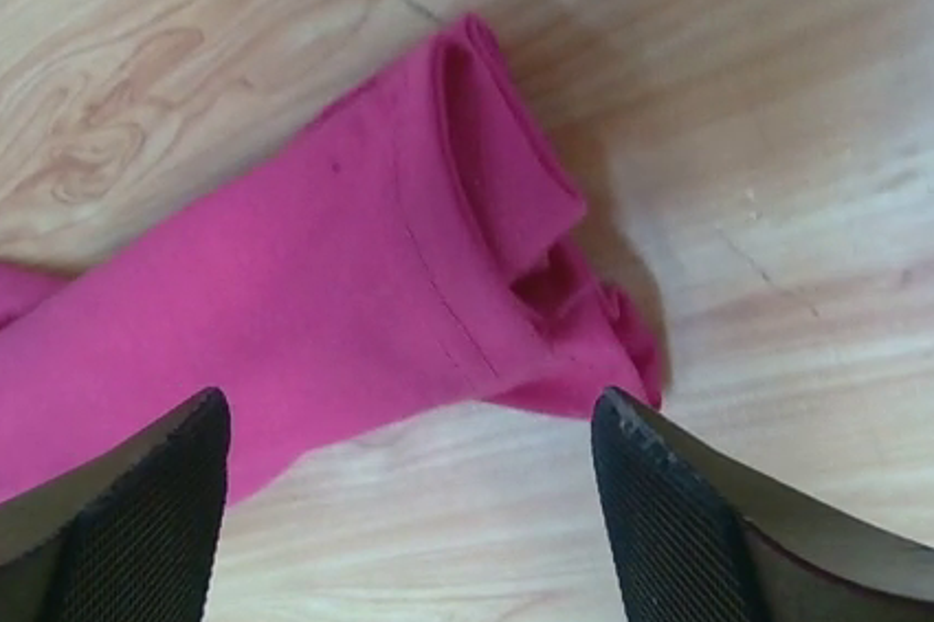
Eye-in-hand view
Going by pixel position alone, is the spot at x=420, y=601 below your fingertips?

yes

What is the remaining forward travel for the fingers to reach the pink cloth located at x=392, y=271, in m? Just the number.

0.043

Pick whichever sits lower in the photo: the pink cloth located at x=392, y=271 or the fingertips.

the fingertips

